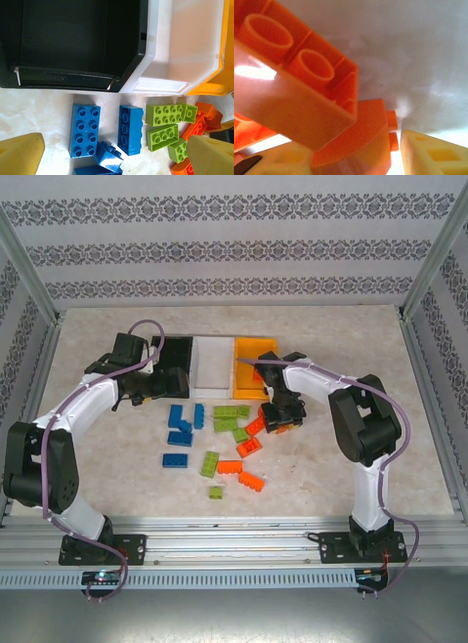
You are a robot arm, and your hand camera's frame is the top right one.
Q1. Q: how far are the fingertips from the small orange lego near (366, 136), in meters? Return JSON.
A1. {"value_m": 0.033}

